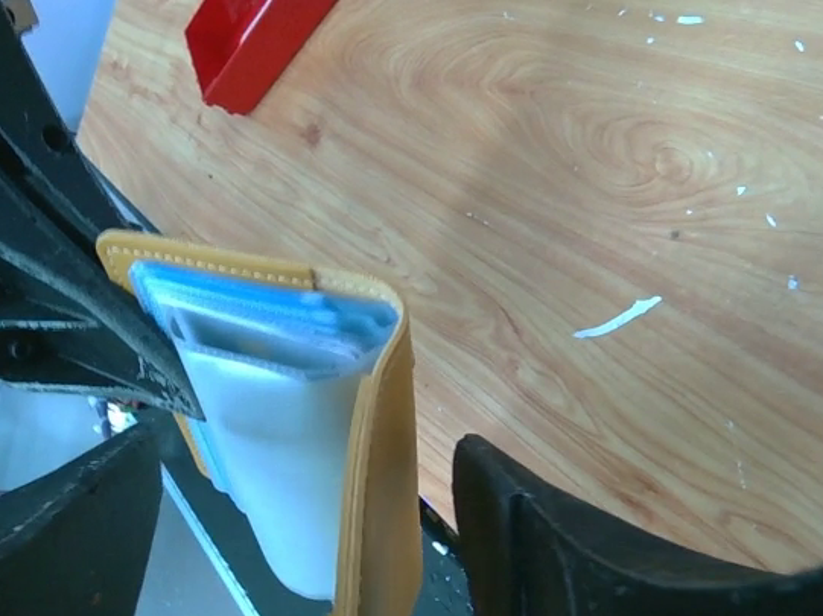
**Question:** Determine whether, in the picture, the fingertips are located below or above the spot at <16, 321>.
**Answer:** Below

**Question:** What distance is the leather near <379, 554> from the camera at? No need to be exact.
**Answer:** 11 cm

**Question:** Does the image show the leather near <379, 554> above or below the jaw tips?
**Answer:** Below

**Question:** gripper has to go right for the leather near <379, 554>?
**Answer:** Yes

